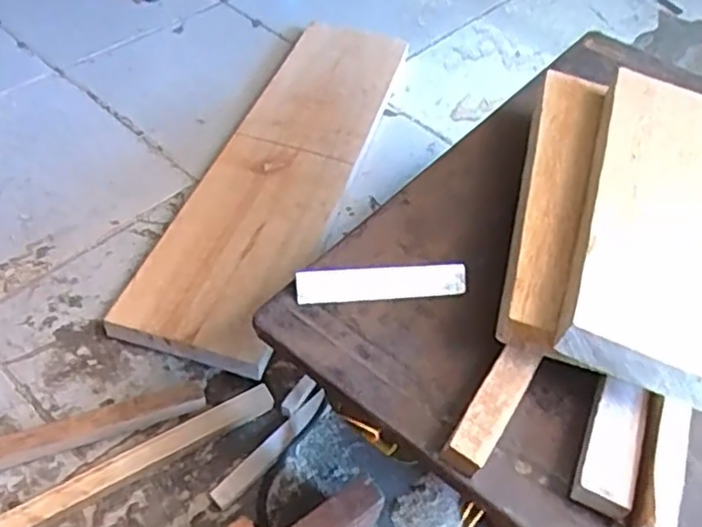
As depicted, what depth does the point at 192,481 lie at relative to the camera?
1.959 ft

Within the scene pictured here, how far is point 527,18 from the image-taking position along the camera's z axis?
3.753ft

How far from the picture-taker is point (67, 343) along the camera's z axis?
656 millimetres

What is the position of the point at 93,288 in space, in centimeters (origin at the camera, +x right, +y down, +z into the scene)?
(-27.0, 2.6, 70.5)

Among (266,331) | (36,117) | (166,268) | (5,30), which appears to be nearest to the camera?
(266,331)

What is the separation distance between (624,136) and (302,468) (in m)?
0.389

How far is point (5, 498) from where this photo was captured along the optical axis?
564 mm

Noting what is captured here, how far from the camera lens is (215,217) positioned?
735mm

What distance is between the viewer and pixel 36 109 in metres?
0.875

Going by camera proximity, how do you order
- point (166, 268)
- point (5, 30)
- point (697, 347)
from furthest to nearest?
point (5, 30) > point (166, 268) > point (697, 347)

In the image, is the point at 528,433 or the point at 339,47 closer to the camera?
the point at 528,433

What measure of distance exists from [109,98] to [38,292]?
40.0 cm

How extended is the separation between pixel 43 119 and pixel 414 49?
541 millimetres

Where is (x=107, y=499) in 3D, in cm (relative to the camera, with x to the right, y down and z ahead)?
(-20.5, 19.8, 56.9)

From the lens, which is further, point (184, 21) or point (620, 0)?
point (620, 0)

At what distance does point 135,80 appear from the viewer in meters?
1.000

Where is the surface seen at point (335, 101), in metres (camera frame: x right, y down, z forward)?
(-0.021, -0.220, 0.914)

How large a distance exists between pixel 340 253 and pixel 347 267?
0.076 ft

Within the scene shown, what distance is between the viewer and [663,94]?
50.4cm

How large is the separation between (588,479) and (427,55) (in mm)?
803

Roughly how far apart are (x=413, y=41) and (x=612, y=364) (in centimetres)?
79.0

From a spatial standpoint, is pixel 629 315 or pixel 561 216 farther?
pixel 561 216

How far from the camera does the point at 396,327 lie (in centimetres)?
43.0
